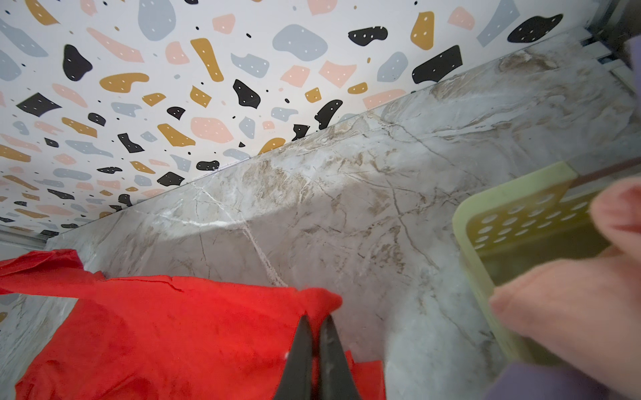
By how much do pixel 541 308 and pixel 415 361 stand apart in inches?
5.08

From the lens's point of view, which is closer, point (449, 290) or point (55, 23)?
point (449, 290)

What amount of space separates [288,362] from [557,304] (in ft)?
0.302

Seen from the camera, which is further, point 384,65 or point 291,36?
point 384,65

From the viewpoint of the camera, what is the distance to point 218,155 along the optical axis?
40.5cm

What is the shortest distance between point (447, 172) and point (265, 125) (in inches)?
10.18

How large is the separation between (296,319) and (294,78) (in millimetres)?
263

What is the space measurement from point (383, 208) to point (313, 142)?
0.469 ft

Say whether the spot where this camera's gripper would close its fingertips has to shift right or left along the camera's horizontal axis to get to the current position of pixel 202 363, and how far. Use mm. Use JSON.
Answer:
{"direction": "left", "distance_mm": 79}

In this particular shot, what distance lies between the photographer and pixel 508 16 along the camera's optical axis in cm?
24.1

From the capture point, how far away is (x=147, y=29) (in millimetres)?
241

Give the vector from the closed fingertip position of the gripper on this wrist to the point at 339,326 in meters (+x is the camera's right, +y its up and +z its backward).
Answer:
(0.023, -0.062, -0.116)

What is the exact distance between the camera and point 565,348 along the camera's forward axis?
0.243 feet

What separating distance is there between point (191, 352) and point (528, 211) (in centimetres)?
24.5

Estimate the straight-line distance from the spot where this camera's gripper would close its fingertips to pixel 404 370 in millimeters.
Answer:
133

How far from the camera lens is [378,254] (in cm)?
22.2

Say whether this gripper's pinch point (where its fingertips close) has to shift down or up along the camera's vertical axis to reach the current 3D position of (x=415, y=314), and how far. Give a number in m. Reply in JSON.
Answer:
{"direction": "down", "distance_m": 0.041}

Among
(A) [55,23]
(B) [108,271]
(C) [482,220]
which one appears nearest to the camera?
(C) [482,220]

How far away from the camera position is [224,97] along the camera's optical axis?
1.021 feet

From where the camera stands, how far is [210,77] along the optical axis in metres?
0.287

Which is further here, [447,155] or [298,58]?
[298,58]

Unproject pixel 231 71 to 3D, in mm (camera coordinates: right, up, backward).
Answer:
(-105, 149, -281)

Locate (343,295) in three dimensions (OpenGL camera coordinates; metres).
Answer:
(0.027, -0.089, -0.221)

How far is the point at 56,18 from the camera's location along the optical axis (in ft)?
0.756

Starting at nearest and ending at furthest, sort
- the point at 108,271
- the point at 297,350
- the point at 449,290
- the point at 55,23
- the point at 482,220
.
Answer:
the point at 297,350 < the point at 482,220 < the point at 449,290 < the point at 55,23 < the point at 108,271

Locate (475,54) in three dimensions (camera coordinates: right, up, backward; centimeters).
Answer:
(19.4, 16.3, -27.2)

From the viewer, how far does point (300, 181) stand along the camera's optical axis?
307 mm
